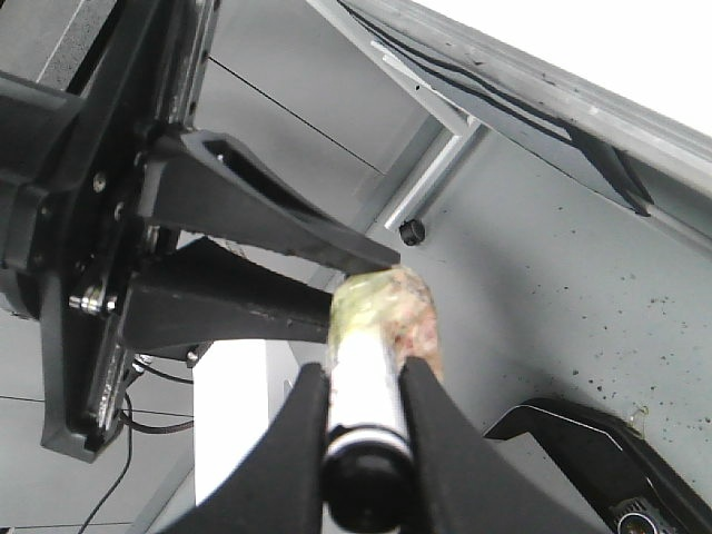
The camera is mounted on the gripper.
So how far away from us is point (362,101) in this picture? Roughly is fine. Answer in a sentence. Point (362,101) lies at roughly 113 cm from the camera.
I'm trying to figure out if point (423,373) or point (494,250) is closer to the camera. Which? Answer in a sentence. When point (423,373) and point (494,250) are compared by distance to the camera, the closer is point (423,373).
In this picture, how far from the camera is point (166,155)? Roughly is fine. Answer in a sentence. Relative to the camera, point (166,155) sits at a depth of 15 cm.
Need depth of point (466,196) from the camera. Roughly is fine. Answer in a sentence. The camera sees point (466,196) at a depth of 127 cm.
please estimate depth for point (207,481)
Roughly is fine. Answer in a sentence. The distance between the lens and point (207,481) is 49 cm.
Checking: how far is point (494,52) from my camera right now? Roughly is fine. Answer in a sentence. The camera is separated from point (494,52) by 27 cm.
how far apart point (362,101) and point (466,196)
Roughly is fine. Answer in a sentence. The distance of point (362,101) from point (466,196) is about 33 cm.
